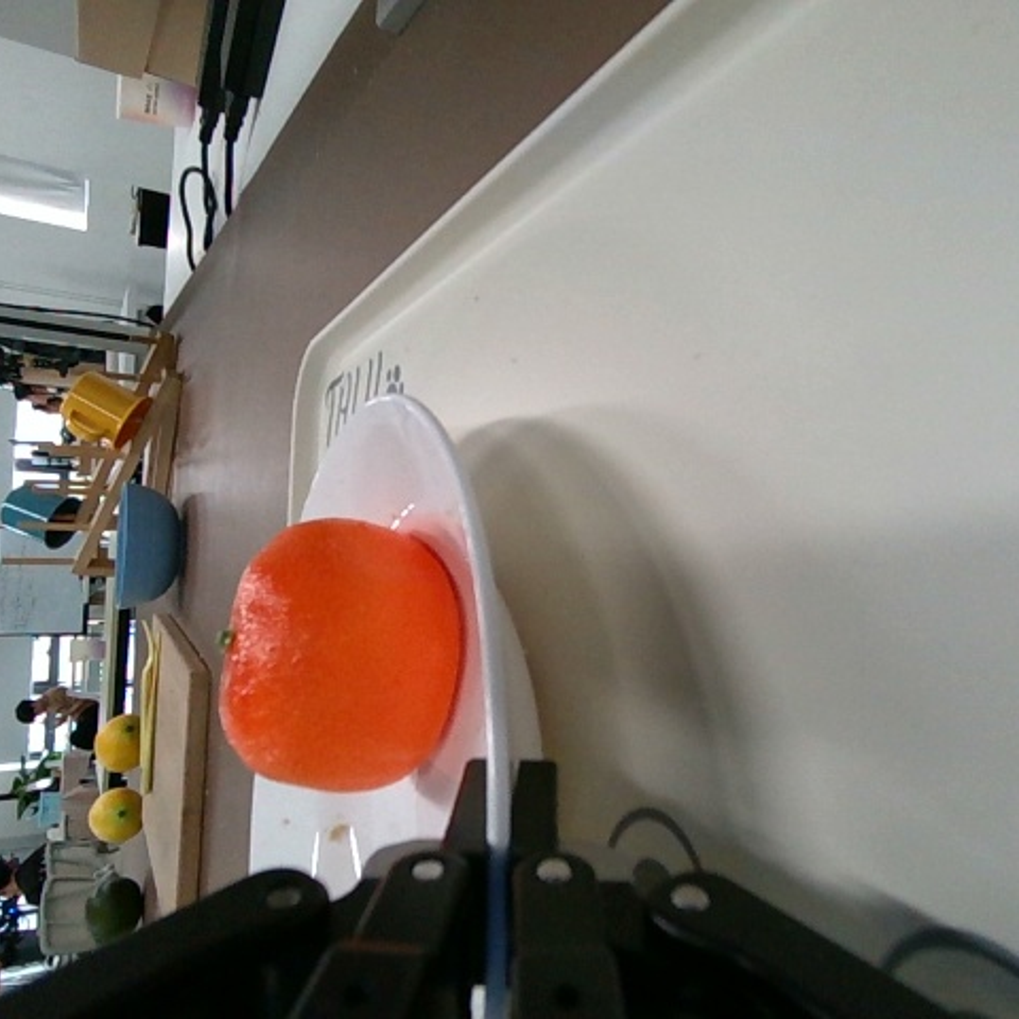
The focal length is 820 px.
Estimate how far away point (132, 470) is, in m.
0.99
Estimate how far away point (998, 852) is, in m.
0.10
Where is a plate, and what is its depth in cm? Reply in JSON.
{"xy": [387, 472], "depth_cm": 24.4}
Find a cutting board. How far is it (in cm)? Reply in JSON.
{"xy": [175, 695], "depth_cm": 72.8}
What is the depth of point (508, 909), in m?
0.12
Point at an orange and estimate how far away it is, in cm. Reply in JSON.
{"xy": [340, 678], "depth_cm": 18.8}
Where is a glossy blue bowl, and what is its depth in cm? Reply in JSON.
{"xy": [147, 519], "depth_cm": 83.3}
